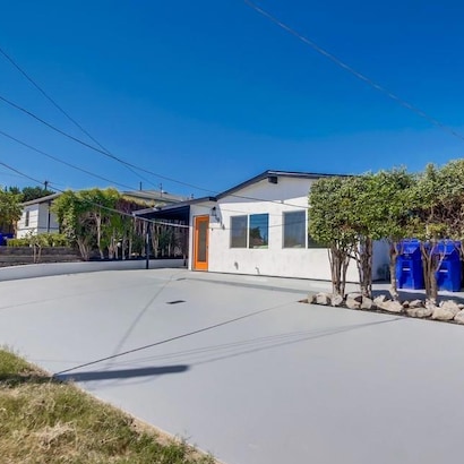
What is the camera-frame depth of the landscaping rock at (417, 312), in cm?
505.7
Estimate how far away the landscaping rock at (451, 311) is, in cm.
487.5
